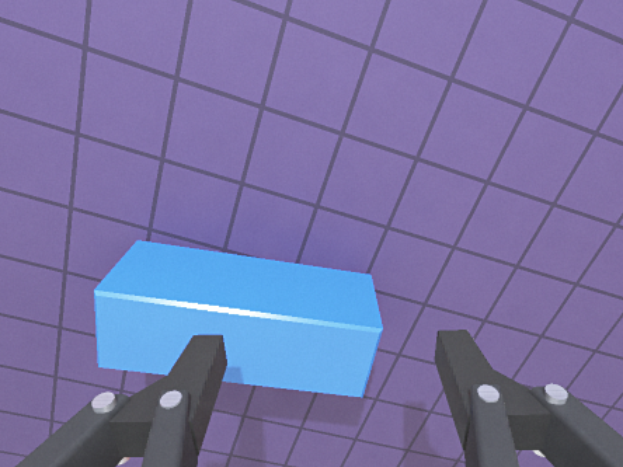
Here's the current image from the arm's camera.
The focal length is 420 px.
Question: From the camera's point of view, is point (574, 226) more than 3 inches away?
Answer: Yes.

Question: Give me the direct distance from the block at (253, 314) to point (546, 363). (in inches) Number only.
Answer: 5.8

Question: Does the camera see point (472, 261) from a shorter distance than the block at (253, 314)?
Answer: No.

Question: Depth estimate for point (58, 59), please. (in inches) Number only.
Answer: 5.6

